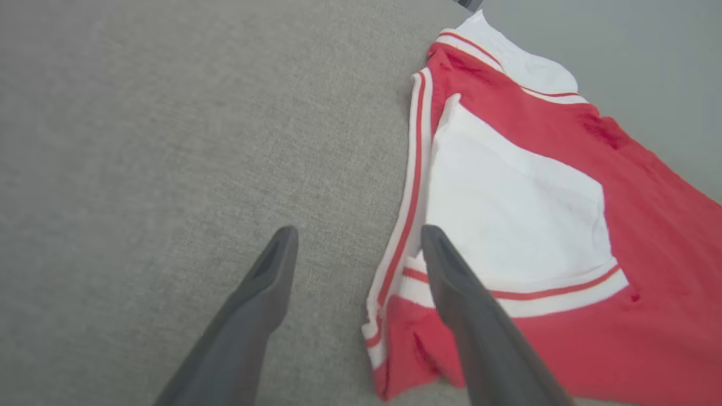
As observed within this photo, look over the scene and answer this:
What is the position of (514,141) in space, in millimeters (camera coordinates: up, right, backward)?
(41, 102, -208)

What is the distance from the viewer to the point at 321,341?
12.2 cm

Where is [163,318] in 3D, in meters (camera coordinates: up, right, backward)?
(-0.040, -0.068, -0.108)

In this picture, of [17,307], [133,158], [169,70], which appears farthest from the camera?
[169,70]

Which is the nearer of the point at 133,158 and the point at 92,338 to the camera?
the point at 92,338

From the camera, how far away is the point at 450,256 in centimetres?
8.9

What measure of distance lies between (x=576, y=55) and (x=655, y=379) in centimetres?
66.4

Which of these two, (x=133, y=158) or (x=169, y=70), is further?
(x=169, y=70)

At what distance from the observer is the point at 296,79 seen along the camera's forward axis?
173 mm

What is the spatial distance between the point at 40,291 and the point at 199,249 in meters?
0.05

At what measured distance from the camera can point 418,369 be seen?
0.12m

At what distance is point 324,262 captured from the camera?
135mm

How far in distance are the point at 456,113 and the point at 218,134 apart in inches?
5.18

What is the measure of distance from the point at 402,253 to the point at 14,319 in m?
0.14

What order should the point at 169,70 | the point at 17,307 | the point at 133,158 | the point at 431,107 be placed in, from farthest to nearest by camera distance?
the point at 431,107 > the point at 169,70 > the point at 133,158 > the point at 17,307

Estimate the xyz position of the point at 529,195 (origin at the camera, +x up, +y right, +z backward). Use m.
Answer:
(0.004, 0.097, -0.180)

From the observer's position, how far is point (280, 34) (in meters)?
0.19

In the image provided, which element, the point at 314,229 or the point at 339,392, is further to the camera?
the point at 314,229

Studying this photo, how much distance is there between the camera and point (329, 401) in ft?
0.38

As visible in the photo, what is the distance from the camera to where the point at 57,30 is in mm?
135

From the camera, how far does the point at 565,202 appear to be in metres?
0.18

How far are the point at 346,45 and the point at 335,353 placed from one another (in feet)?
0.60

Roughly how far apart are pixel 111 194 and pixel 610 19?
0.79m
